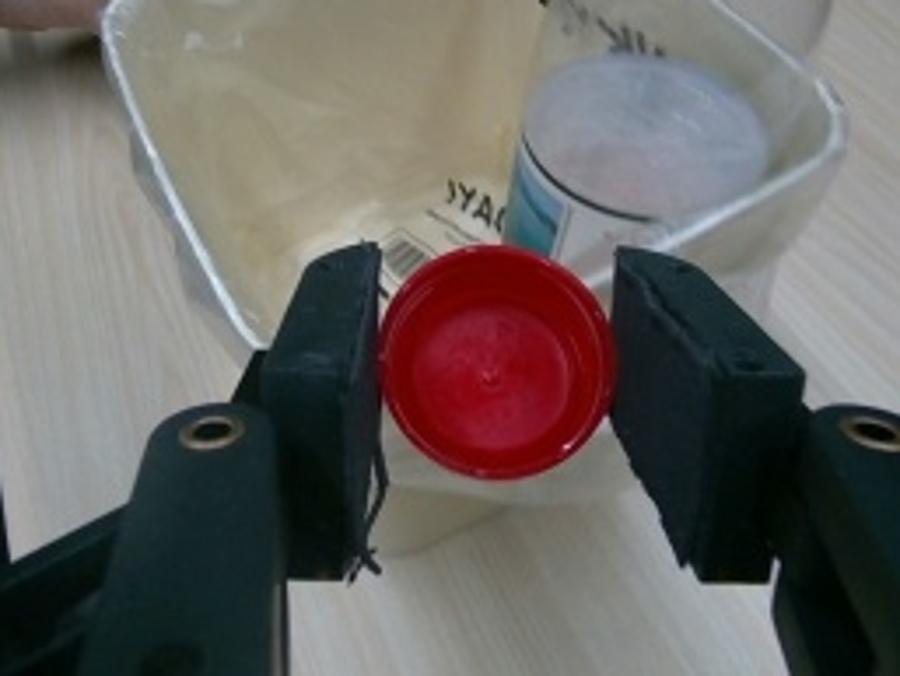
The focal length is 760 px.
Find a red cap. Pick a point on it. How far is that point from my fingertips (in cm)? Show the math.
Where the fingertips would meet: at (489, 299), depth ≈ 11.2 cm
Red cap: at (495, 334), depth ≈ 10.1 cm
Forward = object depth - fingertip depth = 10.1 - 11.2 = -1.1 cm
Right of the fingertips ≈ 0.0 cm
Down from the fingertips ≈ 0.4 cm
Distance = √(forward² + right² + down²) = √((-1.1)² + 0.0² + 0.4²) = 1.2 cm
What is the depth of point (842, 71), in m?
0.416
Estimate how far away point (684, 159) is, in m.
0.174
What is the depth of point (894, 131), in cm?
38.7
